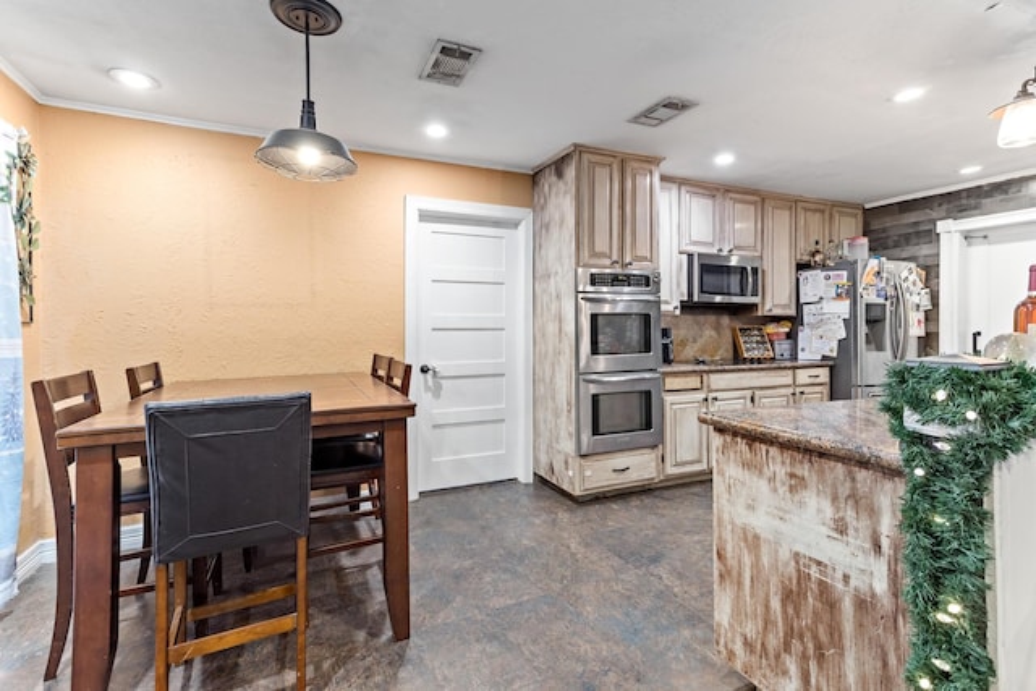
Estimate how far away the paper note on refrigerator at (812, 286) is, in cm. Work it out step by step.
Edge pixels: (811, 269), (811, 303)
Physical size ≈ 30.0 cm
Apparent size = 303 − 269 = 34 px
Focal length ≈ 490 px
Distance from the camera = focal length × physical size / apparent size = 490 × 30.0 / 34 = 432.4 cm
